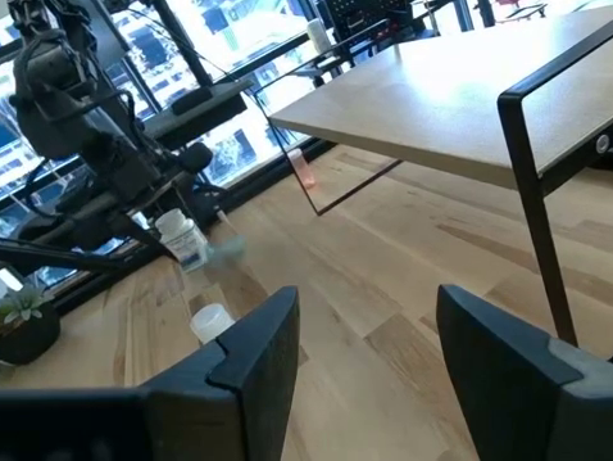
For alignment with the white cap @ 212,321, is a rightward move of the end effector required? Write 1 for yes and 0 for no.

0

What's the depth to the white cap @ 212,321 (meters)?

~0.349 m

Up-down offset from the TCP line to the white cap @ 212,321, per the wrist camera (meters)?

down: 0.138 m

